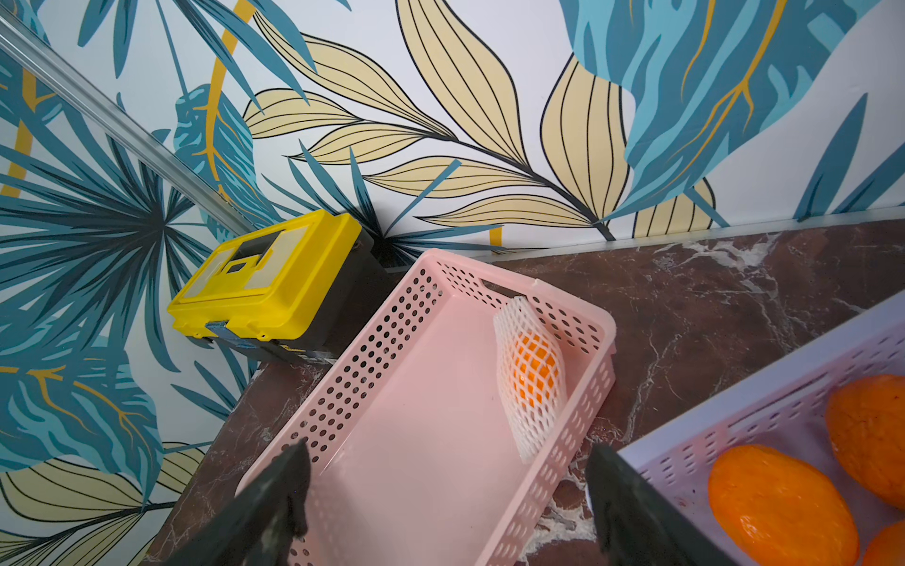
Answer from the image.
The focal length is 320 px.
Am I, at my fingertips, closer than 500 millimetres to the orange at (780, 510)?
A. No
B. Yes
B.
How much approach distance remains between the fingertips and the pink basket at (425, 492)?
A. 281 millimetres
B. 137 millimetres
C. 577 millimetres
B.
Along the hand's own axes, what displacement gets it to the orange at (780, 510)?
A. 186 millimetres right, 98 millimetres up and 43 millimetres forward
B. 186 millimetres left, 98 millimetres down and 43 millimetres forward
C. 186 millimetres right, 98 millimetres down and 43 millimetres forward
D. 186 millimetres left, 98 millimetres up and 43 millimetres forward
C.
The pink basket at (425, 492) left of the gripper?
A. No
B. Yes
B.
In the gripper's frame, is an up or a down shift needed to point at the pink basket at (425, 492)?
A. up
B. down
B.
